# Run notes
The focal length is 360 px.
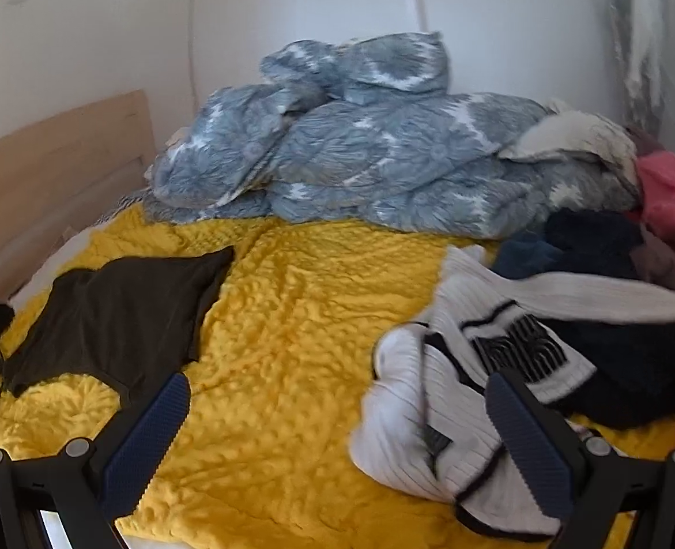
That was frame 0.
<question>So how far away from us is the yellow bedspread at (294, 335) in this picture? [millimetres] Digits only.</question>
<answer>440</answer>
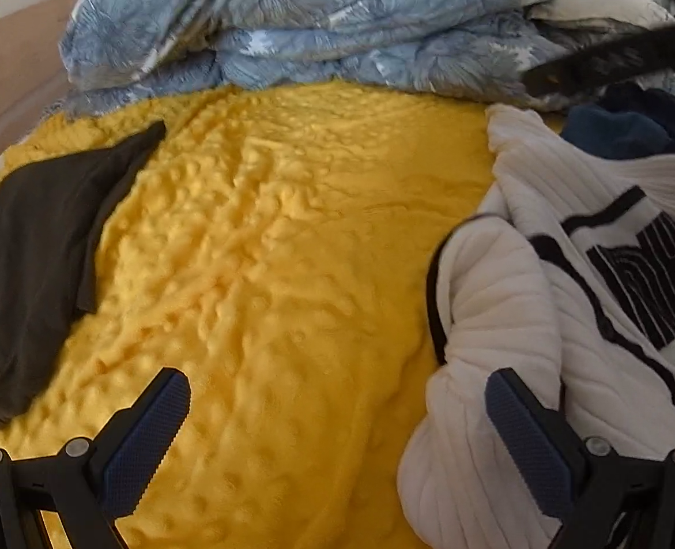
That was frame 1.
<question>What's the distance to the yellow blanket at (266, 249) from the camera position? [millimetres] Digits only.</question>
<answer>229</answer>
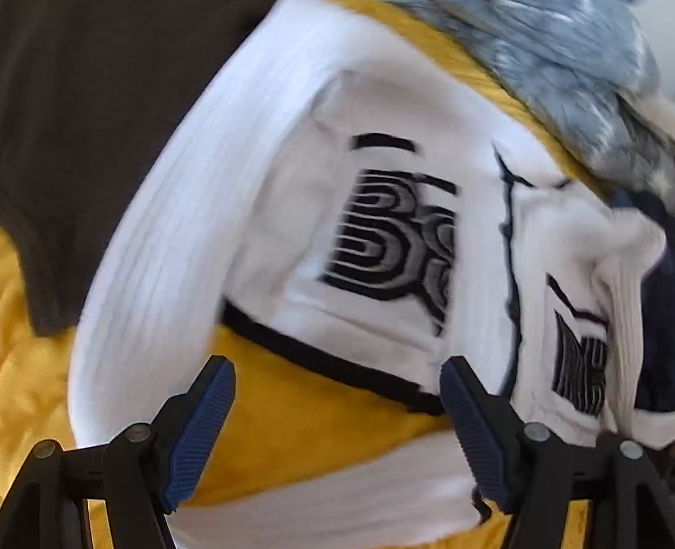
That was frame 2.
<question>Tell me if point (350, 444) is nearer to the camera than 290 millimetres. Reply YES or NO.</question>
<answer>YES</answer>
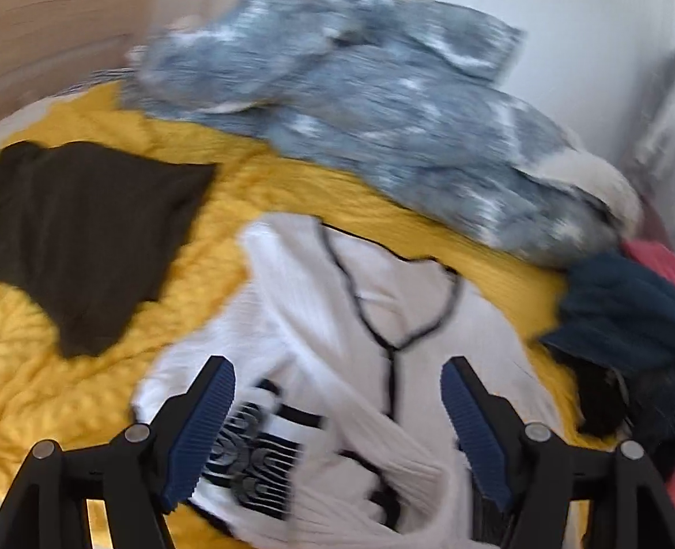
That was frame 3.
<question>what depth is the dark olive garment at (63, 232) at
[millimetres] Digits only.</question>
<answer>314</answer>
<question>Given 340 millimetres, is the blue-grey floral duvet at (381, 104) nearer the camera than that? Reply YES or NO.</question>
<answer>NO</answer>
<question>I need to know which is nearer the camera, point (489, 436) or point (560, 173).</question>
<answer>point (489, 436)</answer>
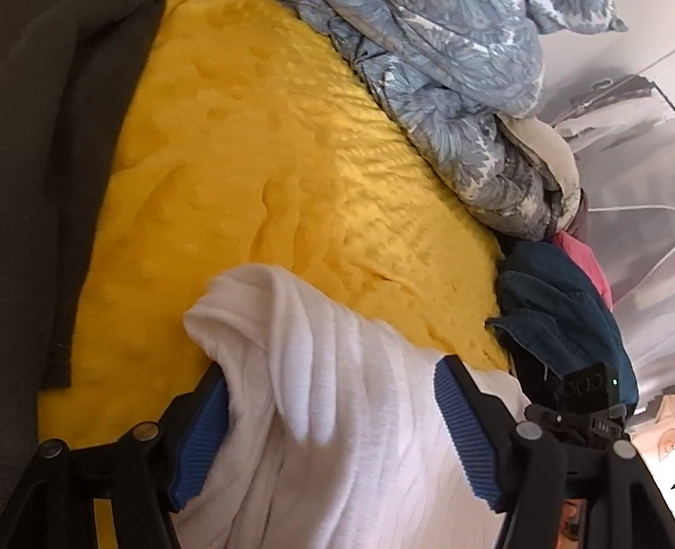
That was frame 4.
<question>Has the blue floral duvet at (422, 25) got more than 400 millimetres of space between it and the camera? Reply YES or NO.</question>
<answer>NO</answer>
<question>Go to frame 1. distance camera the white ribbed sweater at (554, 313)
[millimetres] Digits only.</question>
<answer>128</answer>
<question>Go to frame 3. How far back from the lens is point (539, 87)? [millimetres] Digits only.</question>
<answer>1053</answer>
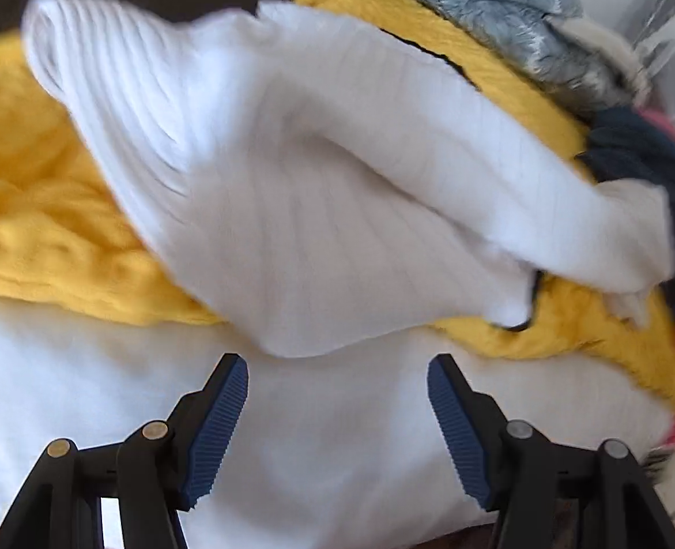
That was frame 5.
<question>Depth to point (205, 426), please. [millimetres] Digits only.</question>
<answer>78</answer>
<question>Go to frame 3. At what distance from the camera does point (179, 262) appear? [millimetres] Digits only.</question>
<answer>350</answer>
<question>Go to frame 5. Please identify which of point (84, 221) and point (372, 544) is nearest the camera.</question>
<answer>point (84, 221)</answer>
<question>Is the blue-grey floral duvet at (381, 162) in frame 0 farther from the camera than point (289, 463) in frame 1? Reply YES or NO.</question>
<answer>YES</answer>
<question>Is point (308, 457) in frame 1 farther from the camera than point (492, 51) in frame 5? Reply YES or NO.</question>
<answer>NO</answer>
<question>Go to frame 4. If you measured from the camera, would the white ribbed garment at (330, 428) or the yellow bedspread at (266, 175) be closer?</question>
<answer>white ribbed garment</answer>
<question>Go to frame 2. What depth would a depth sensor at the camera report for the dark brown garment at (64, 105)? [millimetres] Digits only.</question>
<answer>136</answer>
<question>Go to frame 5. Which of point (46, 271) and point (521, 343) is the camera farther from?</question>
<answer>point (521, 343)</answer>
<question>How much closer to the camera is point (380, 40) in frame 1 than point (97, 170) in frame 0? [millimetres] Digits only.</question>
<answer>700</answer>
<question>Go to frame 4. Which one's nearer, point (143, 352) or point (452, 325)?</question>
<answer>point (143, 352)</answer>
